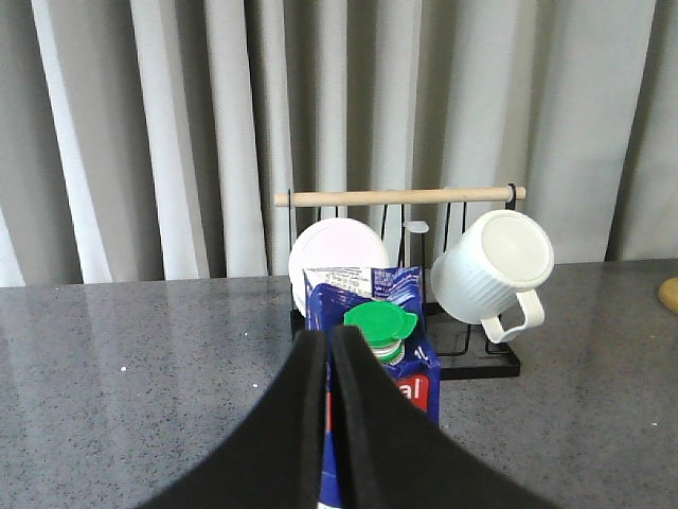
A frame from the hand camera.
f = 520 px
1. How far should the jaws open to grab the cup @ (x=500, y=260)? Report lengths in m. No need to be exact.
0.11
